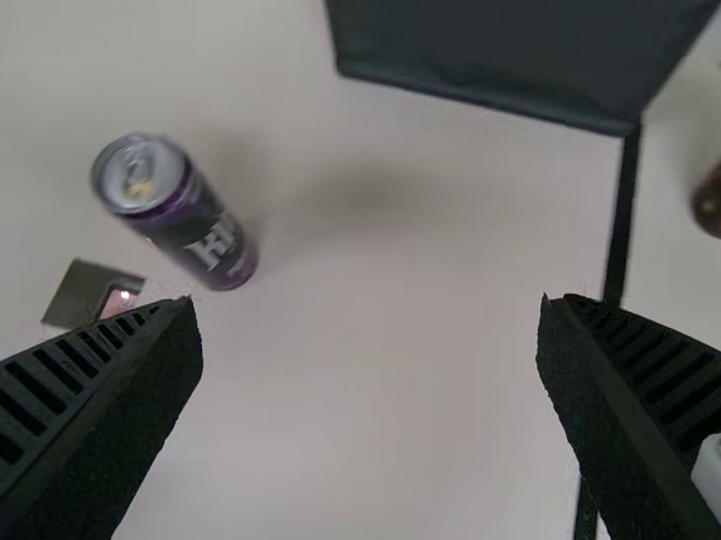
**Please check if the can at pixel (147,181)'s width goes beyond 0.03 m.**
Yes

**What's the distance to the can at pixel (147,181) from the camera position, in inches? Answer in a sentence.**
In camera coordinates, the can at pixel (147,181) has a depth of 11.1 in.

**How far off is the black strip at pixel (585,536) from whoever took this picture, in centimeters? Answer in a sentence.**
In camera coordinates, the black strip at pixel (585,536) has a depth of 36.1 cm.

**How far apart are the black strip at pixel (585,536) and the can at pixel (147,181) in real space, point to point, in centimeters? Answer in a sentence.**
A string stretched from the black strip at pixel (585,536) to the can at pixel (147,181) would measure 38.1 cm.

